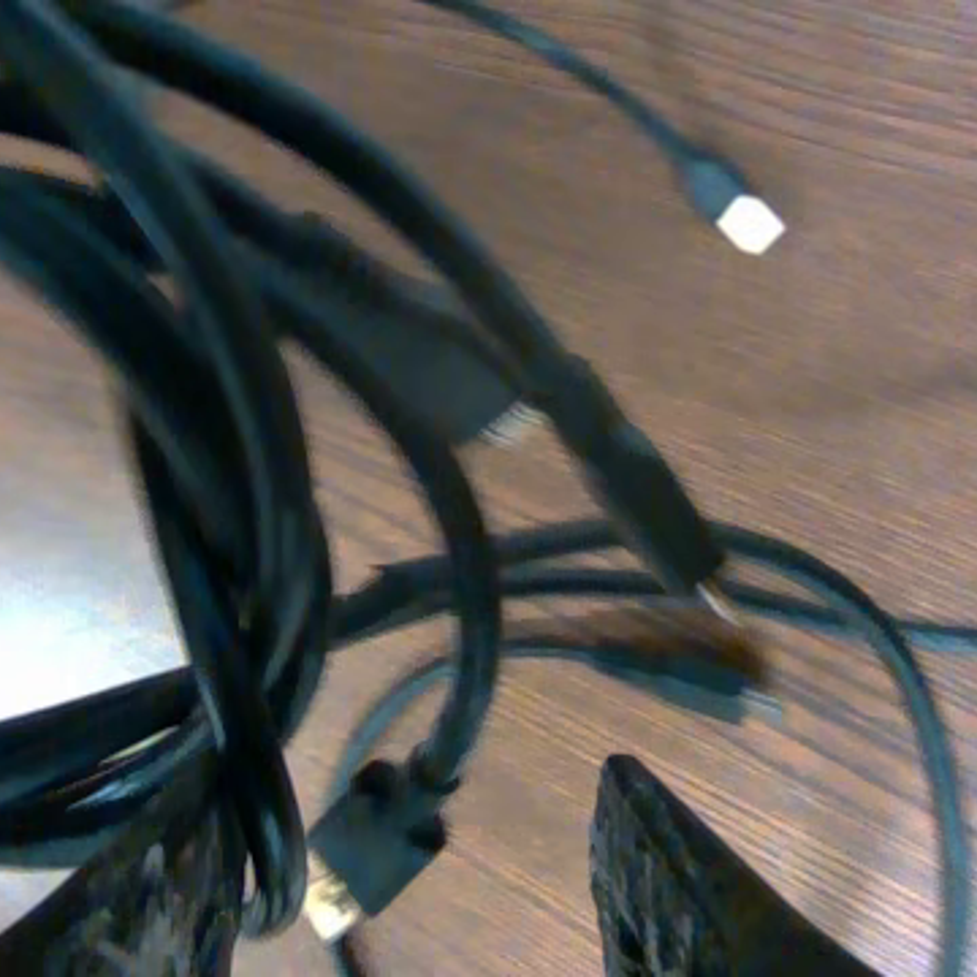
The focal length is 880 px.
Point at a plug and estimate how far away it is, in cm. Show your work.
Pixel: (744, 218)
Endpoints: (685, 160), (770, 245)
Span in the image = √((770 - 685)² + (245 - 160)²) = 120 px
Real span ≈ 3.8 cm
Distance = focal length × real span / span in the image = 880 × 3.8 / 120 = 27.9 cm
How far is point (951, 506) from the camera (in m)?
0.235
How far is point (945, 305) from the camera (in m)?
0.242
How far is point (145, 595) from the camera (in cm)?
31.9
